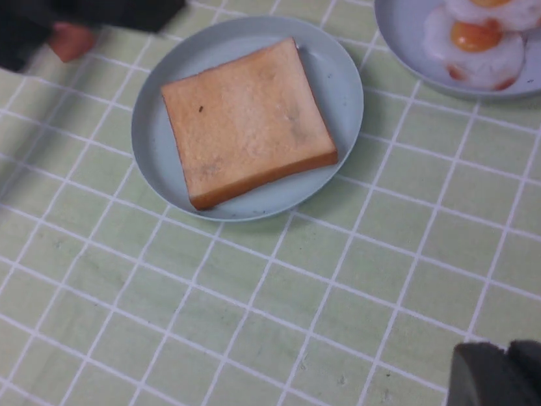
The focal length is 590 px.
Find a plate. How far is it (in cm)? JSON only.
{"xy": [240, 36], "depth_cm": 50.5}
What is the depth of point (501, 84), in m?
0.441
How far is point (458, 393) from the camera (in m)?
0.095
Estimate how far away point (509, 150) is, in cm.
42.8
